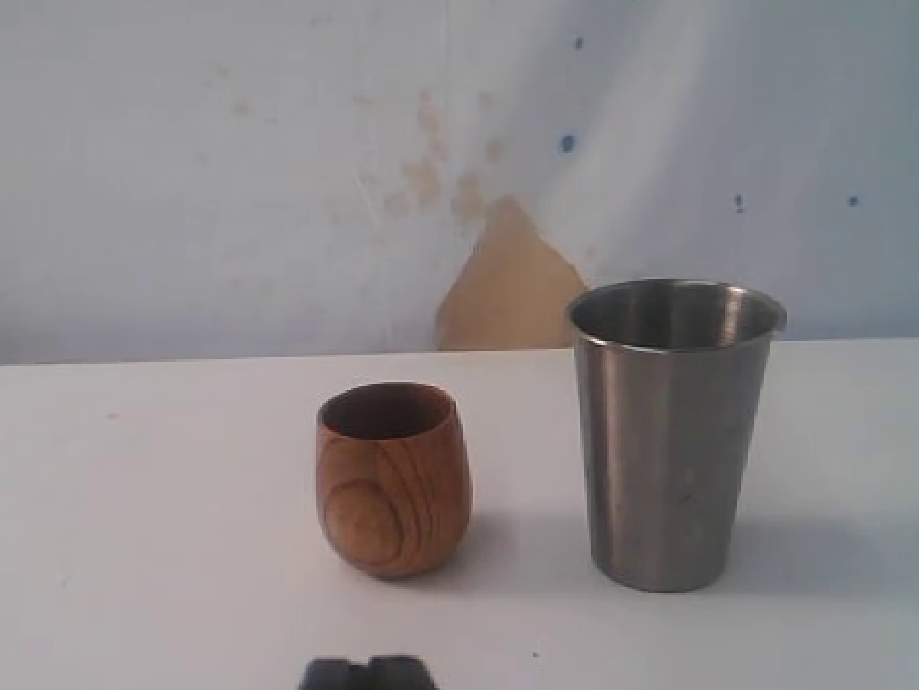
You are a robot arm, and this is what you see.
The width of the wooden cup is 0.070 m.
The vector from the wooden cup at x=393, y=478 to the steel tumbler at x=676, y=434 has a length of 0.118 m.
